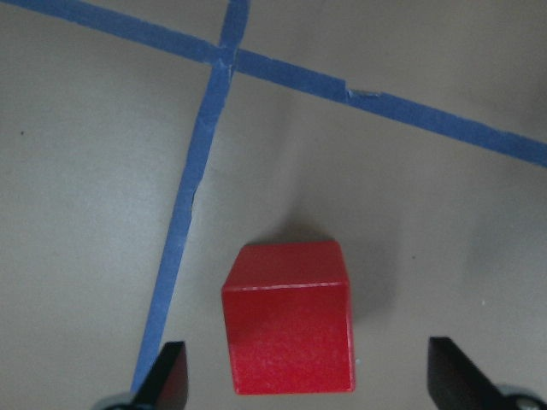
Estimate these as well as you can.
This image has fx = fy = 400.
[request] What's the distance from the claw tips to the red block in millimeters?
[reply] 29
